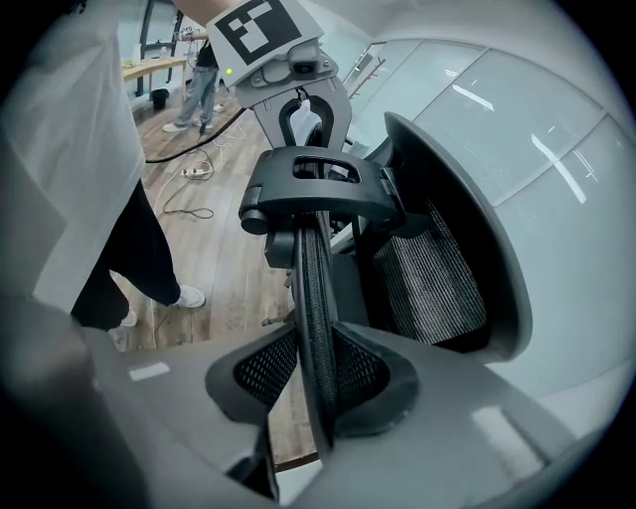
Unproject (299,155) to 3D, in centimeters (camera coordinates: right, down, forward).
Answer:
(-1.7, -8.9, 12.2)

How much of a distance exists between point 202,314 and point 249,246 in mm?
586

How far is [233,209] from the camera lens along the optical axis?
1.140 metres

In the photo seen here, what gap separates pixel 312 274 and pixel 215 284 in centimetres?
103.9

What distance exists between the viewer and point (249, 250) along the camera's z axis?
108.5 centimetres

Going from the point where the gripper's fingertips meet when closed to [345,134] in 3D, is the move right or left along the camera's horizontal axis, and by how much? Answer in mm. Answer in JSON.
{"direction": "right", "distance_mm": 38}

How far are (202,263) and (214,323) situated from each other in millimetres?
405

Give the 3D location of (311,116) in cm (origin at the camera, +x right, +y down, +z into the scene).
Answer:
(-5.7, -125.5, 110.1)

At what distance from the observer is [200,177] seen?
108.2cm

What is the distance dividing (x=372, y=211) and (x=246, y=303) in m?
1.030

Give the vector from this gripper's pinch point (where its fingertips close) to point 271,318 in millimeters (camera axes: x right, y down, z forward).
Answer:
(-308, 397, 853)

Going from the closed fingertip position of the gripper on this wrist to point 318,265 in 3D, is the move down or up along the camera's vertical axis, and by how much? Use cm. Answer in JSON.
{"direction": "up", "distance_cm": 4.4}

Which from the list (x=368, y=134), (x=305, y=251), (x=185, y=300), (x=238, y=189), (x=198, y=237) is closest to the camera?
(x=305, y=251)

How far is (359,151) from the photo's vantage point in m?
1.356

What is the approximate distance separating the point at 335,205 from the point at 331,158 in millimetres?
51

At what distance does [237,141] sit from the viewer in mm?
1463

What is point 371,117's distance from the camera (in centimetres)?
158.1

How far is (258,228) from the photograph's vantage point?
0.117 metres

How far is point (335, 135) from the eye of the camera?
0.461 ft

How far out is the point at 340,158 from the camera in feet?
0.410

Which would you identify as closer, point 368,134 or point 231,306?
point 231,306

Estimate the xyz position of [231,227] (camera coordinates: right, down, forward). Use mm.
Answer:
(-682, -204, 1078)

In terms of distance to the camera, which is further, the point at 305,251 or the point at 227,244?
the point at 227,244

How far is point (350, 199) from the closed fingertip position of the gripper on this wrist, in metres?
0.101

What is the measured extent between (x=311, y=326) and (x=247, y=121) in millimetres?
2849

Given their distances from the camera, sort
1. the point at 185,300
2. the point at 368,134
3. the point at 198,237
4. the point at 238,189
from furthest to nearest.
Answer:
the point at 368,134 > the point at 238,189 > the point at 198,237 > the point at 185,300

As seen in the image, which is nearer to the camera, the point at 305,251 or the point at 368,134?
the point at 305,251
